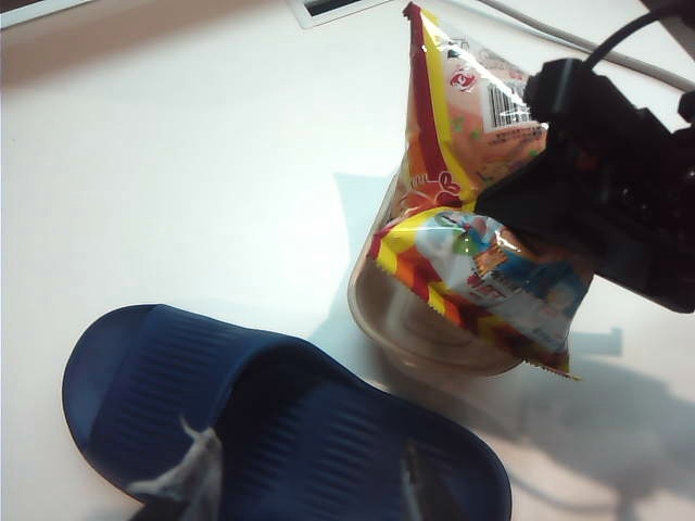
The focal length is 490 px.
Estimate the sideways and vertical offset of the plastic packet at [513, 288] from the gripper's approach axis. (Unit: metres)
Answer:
0.073 m to the right; 0.030 m down
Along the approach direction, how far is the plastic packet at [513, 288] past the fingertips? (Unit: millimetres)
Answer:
111 mm
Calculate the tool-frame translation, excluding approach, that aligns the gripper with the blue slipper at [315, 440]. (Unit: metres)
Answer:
0.016 m to the left; 0.148 m down
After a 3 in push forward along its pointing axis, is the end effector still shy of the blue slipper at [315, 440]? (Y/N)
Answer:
Y
